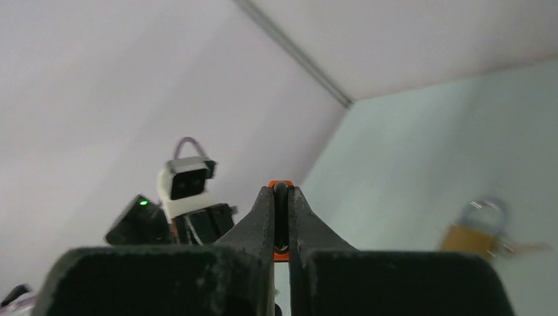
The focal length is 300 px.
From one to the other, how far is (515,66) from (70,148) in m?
0.947

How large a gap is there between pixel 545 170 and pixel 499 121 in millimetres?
127

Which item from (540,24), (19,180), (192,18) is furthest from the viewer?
(192,18)

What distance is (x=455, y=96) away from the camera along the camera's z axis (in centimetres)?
60.7

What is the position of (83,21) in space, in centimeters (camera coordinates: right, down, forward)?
(-46.2, -32.3, 71.2)

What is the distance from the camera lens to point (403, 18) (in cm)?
60.1

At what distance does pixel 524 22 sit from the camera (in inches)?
18.62

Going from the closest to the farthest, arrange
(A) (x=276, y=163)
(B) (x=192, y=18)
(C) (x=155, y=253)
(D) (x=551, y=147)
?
(C) (x=155, y=253) < (D) (x=551, y=147) < (B) (x=192, y=18) < (A) (x=276, y=163)

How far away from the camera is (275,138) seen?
920mm

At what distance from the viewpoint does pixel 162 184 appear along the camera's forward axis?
32.6 cm

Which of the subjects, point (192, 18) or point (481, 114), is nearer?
point (481, 114)

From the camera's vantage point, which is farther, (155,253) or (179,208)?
(179,208)

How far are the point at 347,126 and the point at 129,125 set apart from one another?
0.592 m

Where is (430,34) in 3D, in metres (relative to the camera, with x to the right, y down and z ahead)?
(0.304, -0.248, 0.595)

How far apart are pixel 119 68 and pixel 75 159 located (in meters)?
0.243

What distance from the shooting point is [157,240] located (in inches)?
14.48

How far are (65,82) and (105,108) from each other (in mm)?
100

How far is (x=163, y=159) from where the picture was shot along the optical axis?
79.4 centimetres

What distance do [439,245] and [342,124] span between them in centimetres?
55.1

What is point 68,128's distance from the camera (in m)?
0.707

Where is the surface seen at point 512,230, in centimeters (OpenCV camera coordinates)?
(29.9, 9.2, 37.4)

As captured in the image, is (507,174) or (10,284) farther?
(10,284)

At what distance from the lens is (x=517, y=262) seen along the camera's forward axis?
34.9cm
